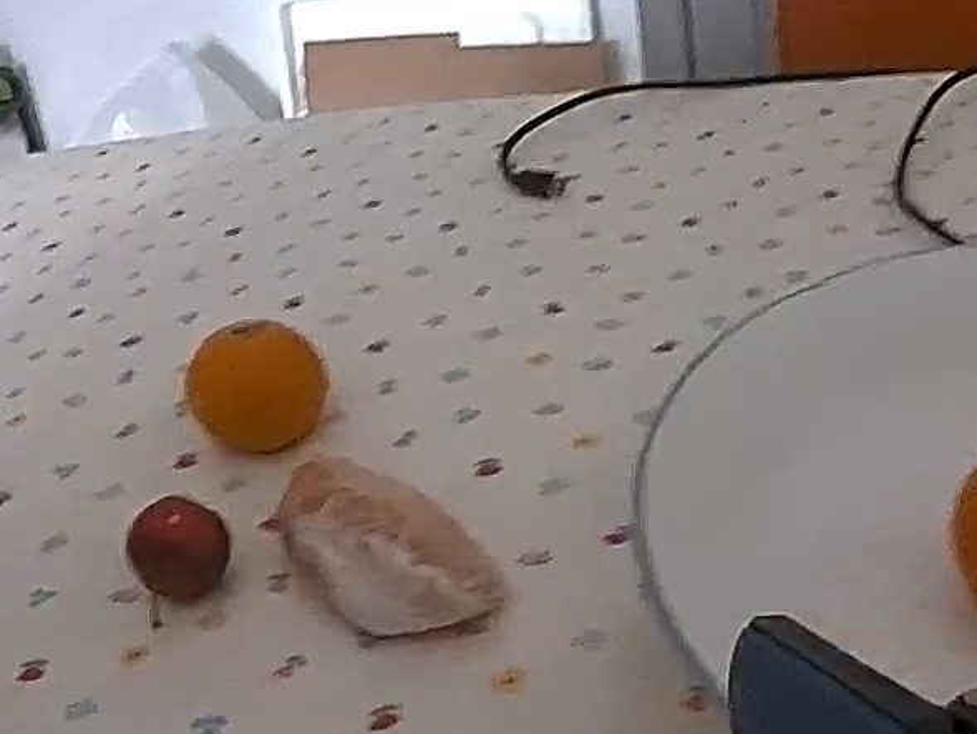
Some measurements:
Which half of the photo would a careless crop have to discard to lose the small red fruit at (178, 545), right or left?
left
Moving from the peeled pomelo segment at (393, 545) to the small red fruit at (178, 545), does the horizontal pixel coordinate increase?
no
